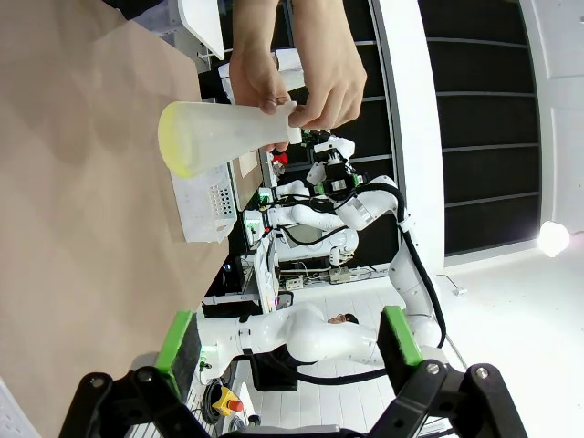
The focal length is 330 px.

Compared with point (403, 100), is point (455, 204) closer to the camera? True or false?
False.
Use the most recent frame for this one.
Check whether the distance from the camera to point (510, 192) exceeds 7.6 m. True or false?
False.
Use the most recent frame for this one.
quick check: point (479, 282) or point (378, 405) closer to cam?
Point (378, 405).
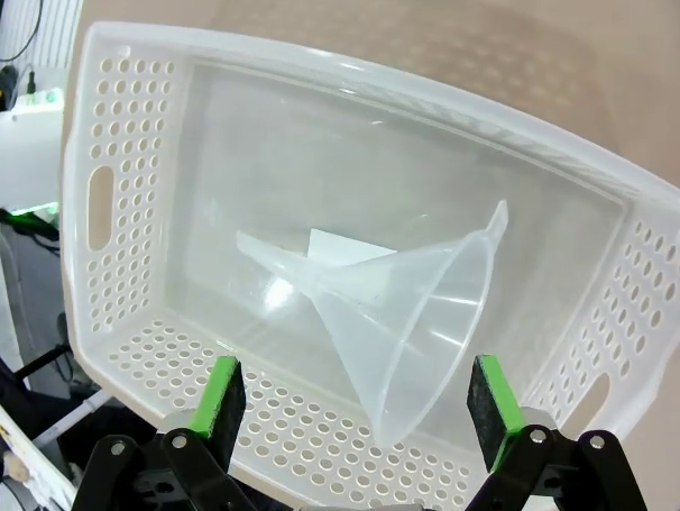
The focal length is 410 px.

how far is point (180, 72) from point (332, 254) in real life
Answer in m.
0.15 m.
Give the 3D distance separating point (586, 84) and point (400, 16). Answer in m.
0.10 m.
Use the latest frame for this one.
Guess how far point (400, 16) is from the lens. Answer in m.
0.18 m.
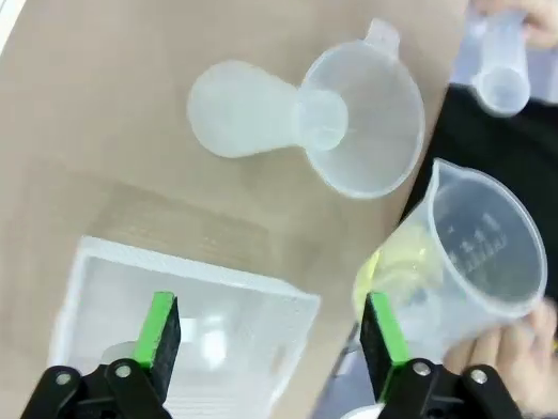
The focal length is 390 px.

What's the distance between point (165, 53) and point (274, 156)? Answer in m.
0.18 m.
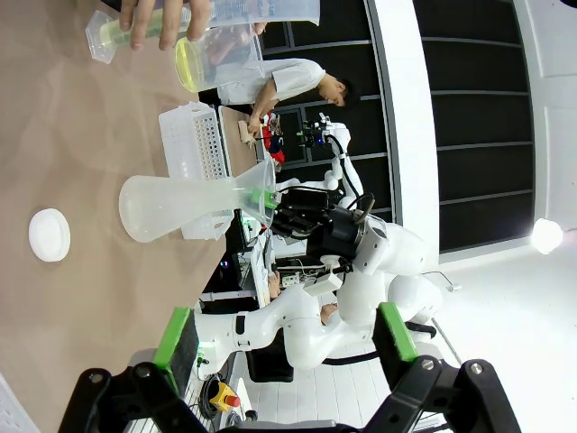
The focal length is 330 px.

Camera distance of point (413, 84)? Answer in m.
3.90 m.
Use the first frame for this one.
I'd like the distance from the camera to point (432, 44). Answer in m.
3.80 m.
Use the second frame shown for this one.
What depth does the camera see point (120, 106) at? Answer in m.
0.19 m.
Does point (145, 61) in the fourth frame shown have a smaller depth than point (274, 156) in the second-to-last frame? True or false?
False.
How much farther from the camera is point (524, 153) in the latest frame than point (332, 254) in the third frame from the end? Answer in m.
4.13 m.
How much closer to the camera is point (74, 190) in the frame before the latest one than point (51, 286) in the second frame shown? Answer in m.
1.41 m.
